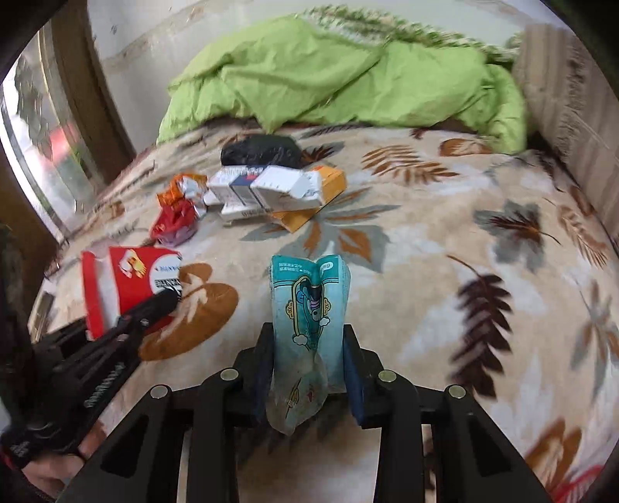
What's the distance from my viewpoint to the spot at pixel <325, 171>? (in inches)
Around 11.1 in.
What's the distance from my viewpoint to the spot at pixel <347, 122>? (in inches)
Around 18.8 in.
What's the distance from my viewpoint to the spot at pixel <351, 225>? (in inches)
Around 9.9 in.
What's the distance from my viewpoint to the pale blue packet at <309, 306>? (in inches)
Around 4.6 in.
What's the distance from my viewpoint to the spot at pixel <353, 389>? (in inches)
Around 3.0 in.
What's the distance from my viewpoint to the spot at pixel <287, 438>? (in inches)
Around 5.0 in.
